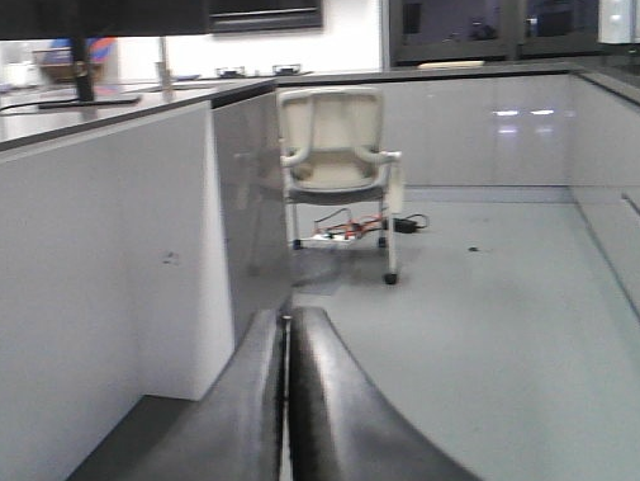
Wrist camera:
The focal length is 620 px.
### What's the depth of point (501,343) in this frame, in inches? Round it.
85 in

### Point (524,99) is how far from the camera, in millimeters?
3677 mm

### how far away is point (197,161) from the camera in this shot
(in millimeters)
1663 mm

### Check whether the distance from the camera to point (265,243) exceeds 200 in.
No

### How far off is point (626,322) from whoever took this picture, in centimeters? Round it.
226 cm

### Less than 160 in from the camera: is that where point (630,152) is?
Yes

